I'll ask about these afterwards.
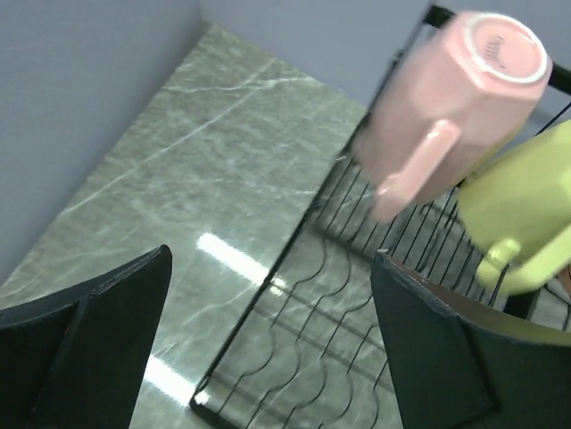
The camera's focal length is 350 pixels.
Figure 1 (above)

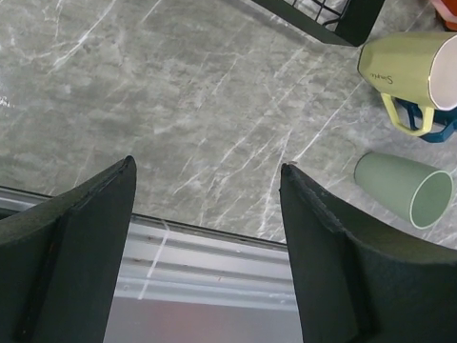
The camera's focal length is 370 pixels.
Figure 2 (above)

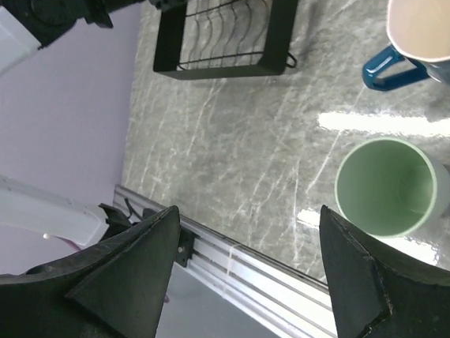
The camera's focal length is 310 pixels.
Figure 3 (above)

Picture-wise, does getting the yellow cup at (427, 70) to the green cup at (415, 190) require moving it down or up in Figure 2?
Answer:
down
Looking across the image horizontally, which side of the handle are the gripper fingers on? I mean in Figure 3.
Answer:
left
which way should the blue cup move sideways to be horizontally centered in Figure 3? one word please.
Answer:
left
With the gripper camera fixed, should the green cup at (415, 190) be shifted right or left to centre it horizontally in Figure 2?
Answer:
left
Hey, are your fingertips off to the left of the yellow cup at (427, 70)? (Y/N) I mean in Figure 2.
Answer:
Y
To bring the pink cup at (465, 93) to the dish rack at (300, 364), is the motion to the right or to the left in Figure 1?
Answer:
left
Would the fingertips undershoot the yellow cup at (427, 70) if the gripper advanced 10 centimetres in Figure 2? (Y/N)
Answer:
Y
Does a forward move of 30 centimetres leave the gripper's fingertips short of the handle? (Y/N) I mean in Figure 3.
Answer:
N
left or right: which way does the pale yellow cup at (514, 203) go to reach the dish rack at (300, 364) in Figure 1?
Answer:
left
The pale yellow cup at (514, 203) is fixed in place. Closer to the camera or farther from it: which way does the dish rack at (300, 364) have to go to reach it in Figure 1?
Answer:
closer
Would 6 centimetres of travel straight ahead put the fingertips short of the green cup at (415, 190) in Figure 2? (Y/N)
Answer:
Y
